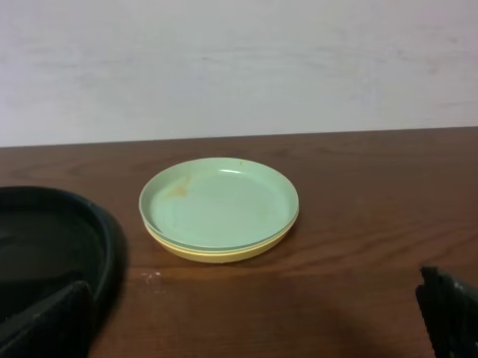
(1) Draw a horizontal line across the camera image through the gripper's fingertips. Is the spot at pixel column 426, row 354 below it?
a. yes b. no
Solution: a.
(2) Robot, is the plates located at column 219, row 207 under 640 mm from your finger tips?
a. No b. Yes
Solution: b.
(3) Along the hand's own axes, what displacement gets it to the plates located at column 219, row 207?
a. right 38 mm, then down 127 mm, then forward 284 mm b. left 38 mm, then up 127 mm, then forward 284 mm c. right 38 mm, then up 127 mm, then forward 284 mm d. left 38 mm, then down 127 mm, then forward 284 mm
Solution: d.
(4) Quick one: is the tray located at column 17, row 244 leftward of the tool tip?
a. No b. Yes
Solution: b.
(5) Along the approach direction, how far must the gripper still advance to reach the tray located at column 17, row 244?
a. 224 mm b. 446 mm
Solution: a.
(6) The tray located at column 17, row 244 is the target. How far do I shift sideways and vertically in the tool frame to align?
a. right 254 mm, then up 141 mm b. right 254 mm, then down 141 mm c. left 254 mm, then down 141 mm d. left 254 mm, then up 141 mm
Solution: c.
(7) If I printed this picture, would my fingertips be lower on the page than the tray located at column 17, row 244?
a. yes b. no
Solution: a.
